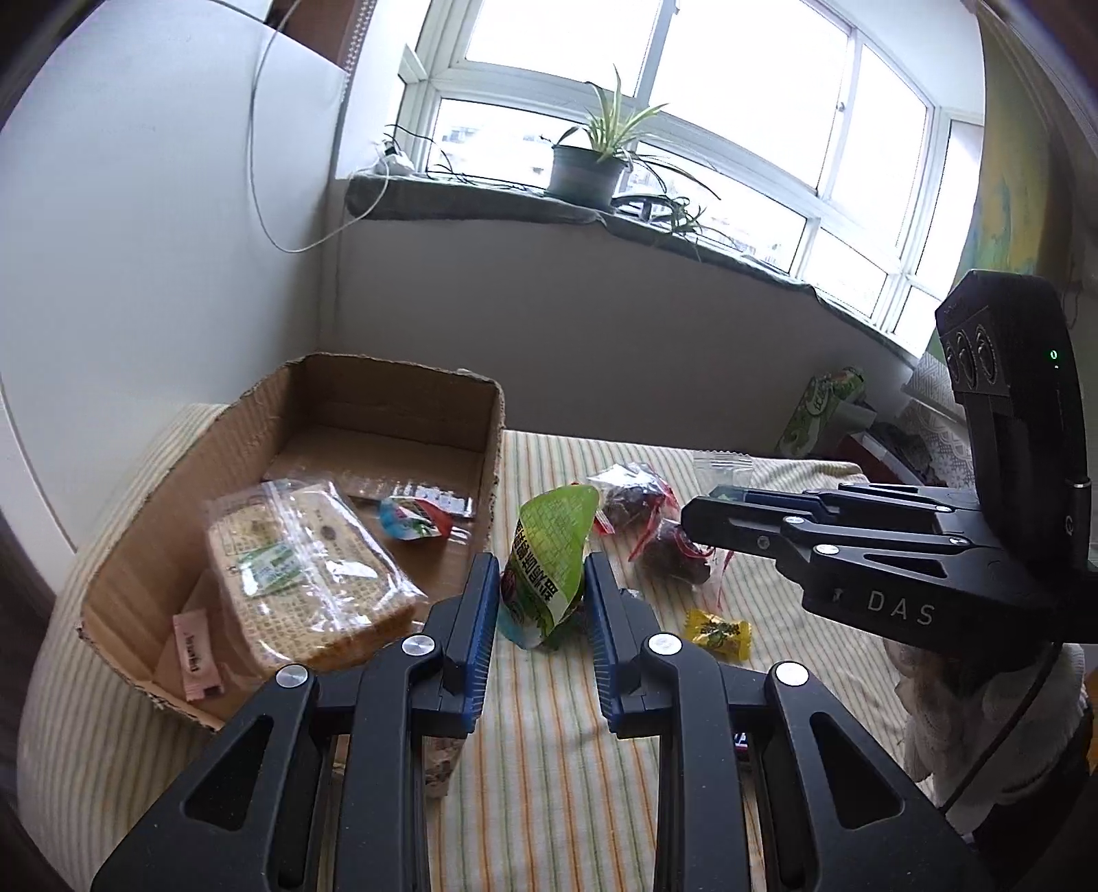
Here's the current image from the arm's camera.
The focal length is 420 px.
### Of the small yellow candy and the potted plant, which sits deeper in the scene?
the potted plant

### The green snack pouch — how long is it?
4.5 cm

### Which one is closer up, the green snack pouch or the striped bed cover?
the green snack pouch

